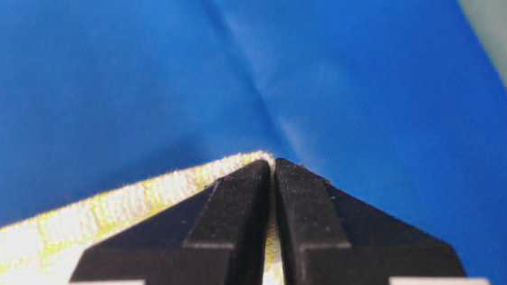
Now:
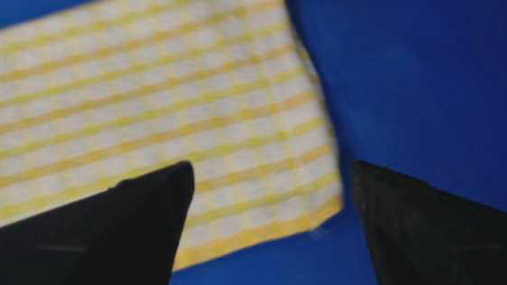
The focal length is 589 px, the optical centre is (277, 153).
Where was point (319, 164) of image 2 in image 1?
hidden
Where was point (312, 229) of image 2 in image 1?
hidden
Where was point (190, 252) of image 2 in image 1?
hidden
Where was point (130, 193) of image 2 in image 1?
on the gripper
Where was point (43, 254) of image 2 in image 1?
on the gripper
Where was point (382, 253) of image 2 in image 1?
on the gripper
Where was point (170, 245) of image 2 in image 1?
on the gripper
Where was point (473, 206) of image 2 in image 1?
on the gripper
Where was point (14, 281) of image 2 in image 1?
on the gripper
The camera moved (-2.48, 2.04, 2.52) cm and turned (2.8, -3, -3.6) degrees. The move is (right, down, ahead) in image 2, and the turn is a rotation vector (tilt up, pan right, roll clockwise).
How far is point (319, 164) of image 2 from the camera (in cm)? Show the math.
In image 1: hidden, so can't triangulate
Estimated depth ≈ 26.4 cm
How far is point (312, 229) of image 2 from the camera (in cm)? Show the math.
In image 1: hidden, so can't triangulate
Estimated depth ≈ 26.0 cm
